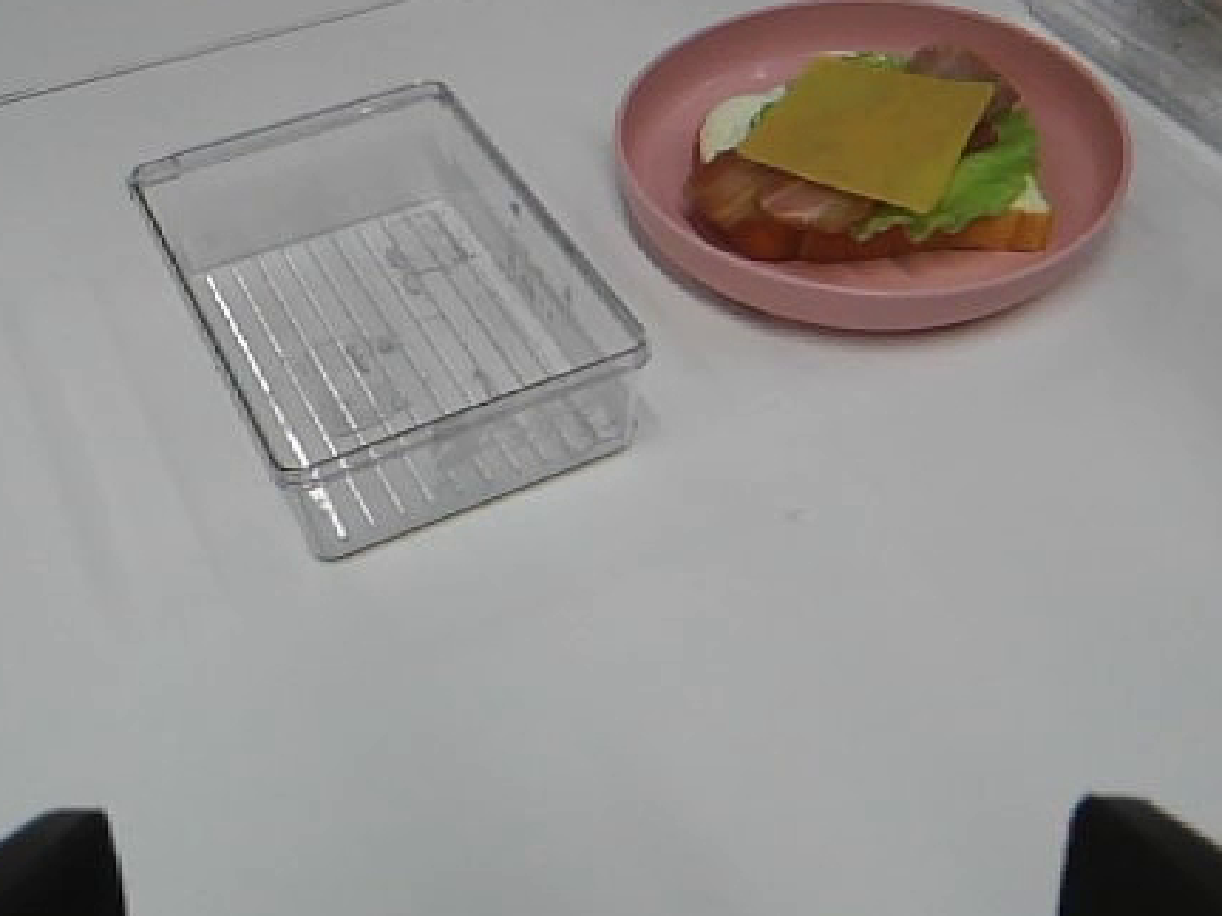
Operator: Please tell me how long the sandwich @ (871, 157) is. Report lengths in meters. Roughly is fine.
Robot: 0.13 m
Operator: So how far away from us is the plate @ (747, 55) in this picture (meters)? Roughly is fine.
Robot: 0.63 m
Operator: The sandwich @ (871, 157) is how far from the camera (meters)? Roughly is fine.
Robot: 0.55 m
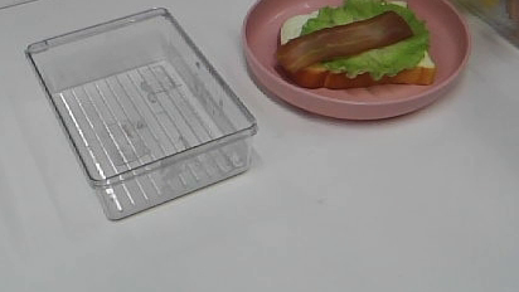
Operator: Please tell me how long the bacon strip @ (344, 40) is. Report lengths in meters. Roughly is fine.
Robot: 0.12 m
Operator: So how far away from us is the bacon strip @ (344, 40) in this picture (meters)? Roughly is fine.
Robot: 0.55 m
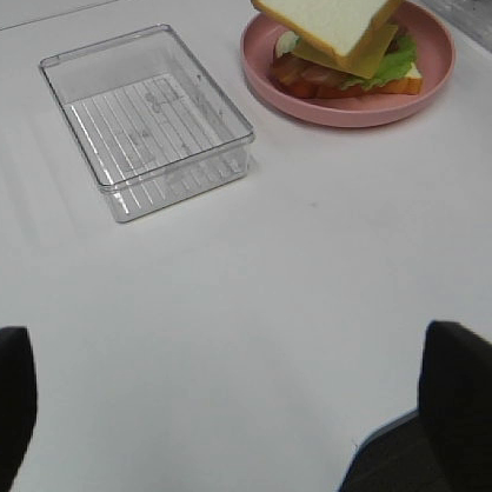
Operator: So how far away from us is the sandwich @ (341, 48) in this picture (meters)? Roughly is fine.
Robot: 0.47 m
